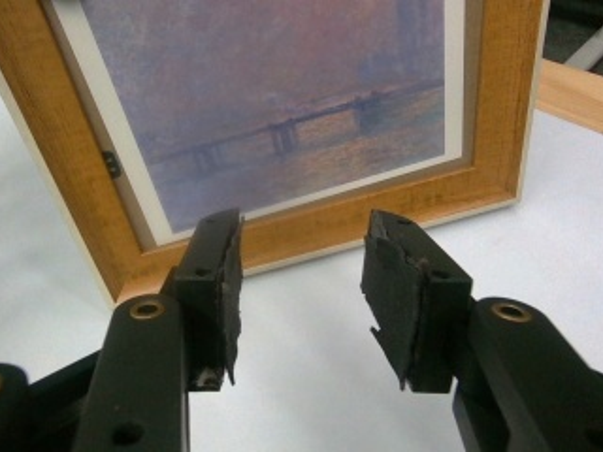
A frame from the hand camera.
Relative to the camera, the surface at (430, 23) sits at a depth of 20.0 centimeters.
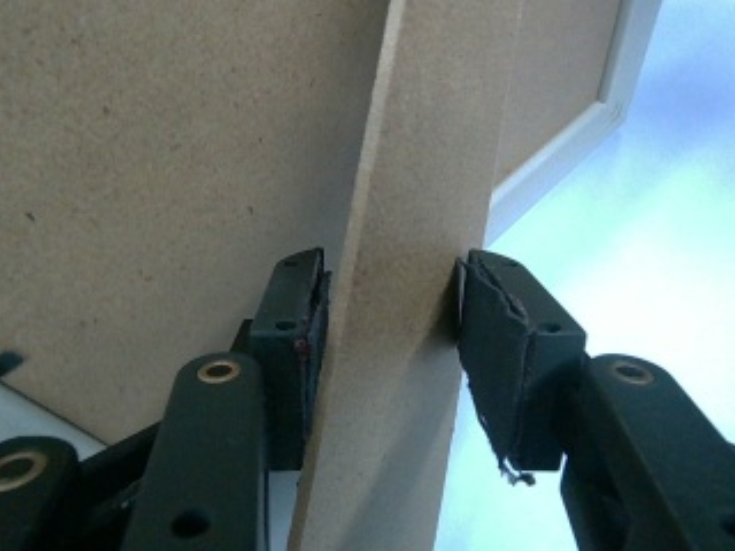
Relative to the camera, the surface at (570, 471) sits at a depth of 7.2 centimeters.
